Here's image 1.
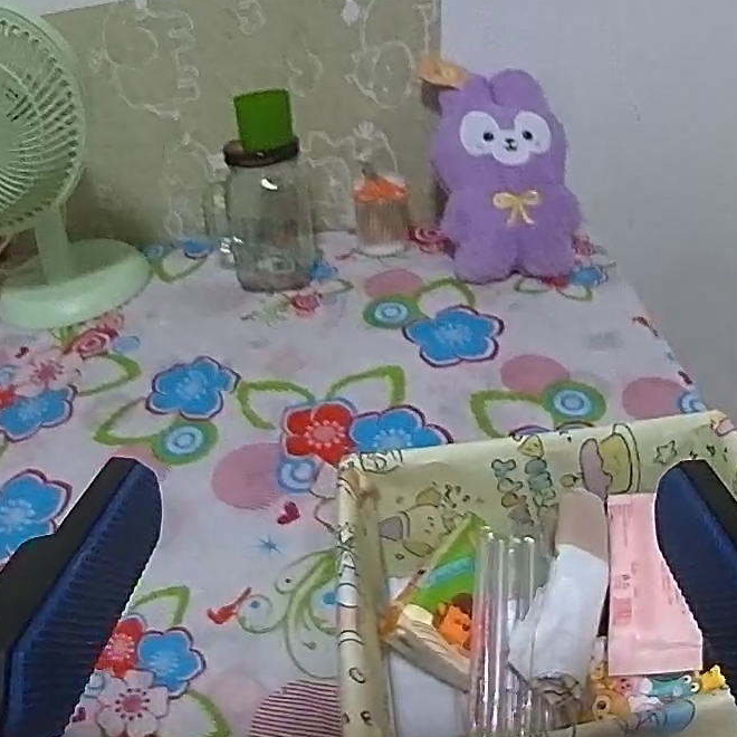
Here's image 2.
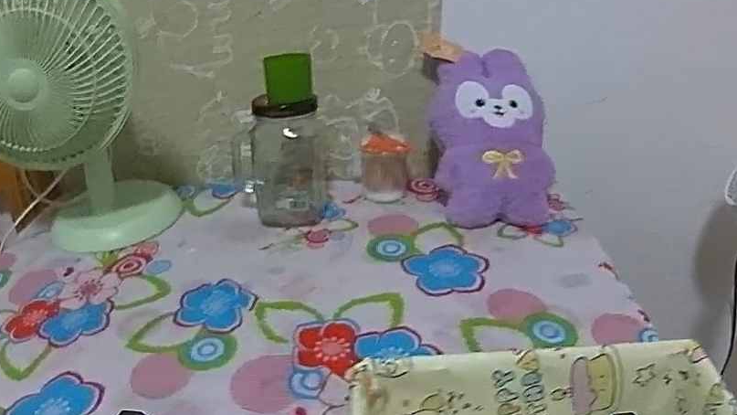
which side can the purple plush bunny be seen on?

right

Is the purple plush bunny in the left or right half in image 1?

right

